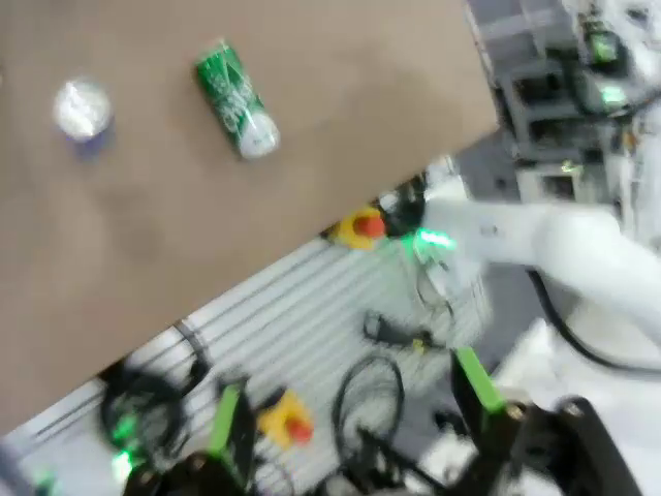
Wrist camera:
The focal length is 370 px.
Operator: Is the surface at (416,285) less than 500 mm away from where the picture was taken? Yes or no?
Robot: No
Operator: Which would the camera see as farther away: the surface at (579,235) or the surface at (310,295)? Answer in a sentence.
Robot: The surface at (310,295) sits farther back.
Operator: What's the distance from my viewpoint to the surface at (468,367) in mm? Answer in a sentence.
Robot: It's roughly 121 mm from the lens.
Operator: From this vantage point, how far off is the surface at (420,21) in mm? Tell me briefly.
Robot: Approximately 552 mm.
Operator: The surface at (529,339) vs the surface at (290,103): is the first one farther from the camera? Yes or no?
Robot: Yes
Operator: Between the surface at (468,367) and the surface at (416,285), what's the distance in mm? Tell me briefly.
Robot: About 690 mm.
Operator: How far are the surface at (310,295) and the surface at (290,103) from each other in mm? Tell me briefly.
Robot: About 341 mm, straight-line.
